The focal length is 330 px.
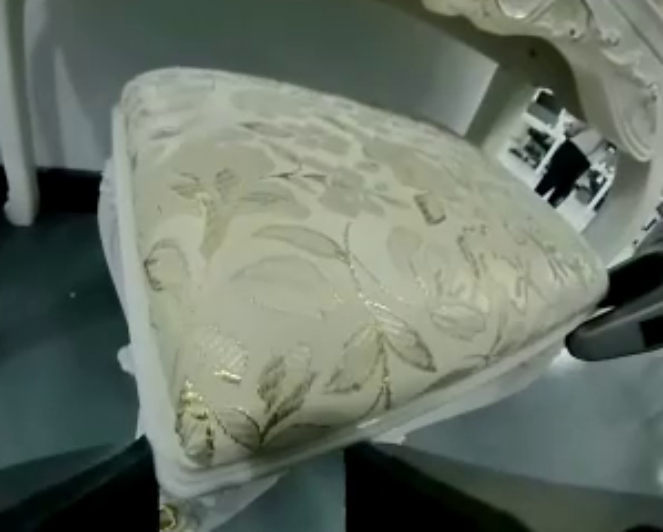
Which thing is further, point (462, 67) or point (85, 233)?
point (462, 67)

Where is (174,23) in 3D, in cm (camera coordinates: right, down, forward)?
(-24.1, -41.2, 44.7)

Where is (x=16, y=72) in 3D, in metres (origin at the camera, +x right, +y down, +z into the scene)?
(-0.459, -0.313, 0.329)

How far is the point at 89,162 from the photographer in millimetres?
545

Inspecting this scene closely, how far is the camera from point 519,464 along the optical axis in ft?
2.083

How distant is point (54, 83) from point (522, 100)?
89.7 centimetres

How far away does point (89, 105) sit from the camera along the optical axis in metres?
0.476

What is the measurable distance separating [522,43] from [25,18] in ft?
2.810

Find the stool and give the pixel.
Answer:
(318,273)

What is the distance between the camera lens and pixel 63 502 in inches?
1.48

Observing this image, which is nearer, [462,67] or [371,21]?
[371,21]

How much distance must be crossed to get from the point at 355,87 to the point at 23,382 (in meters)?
0.781

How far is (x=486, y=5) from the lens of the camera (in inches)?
7.97

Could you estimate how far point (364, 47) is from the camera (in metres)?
0.582

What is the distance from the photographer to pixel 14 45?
304mm

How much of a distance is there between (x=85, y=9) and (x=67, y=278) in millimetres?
470

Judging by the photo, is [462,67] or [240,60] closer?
[240,60]

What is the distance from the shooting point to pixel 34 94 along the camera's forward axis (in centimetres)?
41.6
